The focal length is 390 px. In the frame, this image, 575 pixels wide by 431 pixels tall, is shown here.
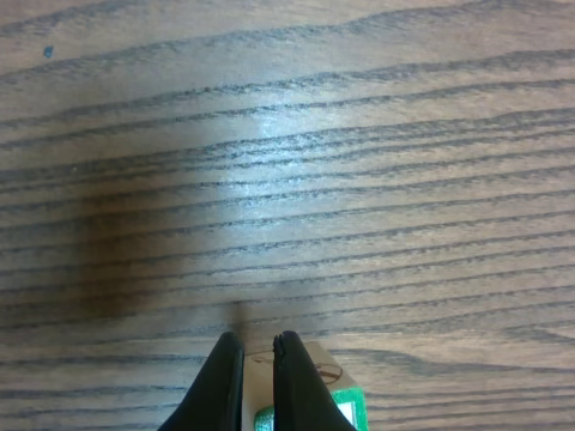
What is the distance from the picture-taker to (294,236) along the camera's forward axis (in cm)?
12.6

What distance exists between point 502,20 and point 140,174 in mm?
134

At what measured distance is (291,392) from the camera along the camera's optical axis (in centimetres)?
6.6

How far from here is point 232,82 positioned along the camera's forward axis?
0.118 m

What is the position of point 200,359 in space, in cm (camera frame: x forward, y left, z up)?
(12.0, 2.7, -4.5)

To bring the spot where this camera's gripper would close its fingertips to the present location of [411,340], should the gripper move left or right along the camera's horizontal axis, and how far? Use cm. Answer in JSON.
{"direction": "right", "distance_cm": 5.2}

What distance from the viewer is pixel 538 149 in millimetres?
149

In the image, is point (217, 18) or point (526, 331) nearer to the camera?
point (217, 18)

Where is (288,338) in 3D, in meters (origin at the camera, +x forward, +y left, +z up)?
(0.088, 0.000, -0.028)

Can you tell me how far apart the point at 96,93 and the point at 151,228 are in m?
0.042

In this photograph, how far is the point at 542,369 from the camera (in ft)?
0.512

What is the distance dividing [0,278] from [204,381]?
7.6cm

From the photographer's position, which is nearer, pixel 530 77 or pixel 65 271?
pixel 65 271

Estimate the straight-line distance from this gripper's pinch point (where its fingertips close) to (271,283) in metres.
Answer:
0.033

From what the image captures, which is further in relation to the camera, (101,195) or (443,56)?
(443,56)

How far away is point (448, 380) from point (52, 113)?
158 mm

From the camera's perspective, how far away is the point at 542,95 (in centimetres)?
14.8

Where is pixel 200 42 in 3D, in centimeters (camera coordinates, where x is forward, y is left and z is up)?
(11.4, 2.6, 5.2)

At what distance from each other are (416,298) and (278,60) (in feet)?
0.303

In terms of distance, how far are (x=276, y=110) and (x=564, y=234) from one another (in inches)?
4.71

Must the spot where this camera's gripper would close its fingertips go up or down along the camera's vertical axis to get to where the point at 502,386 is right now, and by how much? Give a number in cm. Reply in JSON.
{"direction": "down", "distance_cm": 3.0}

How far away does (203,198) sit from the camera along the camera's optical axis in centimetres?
11.7

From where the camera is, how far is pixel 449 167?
0.458 feet

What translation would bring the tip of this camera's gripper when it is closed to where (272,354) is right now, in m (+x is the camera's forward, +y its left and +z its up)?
(0.028, -0.004, -0.010)

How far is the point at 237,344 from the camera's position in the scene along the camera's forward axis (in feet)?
0.283
